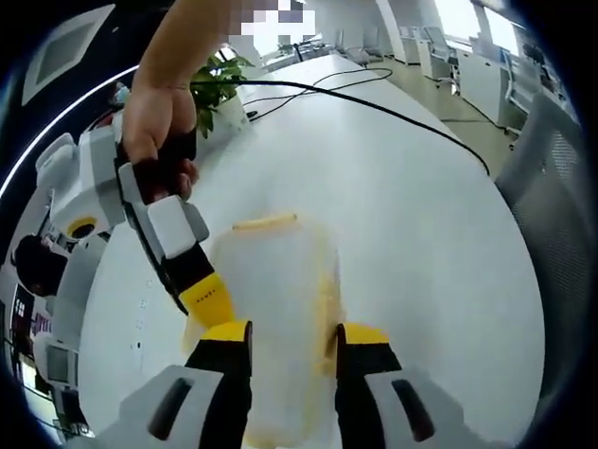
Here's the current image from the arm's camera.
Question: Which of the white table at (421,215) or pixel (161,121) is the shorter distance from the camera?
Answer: Pretty sure it's pixel (161,121).

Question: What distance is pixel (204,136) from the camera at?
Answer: 45.6 cm.

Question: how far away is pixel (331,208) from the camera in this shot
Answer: I'd estimate 24.7 cm.

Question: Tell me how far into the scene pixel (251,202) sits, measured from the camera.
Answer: I'd say 31.1 cm.

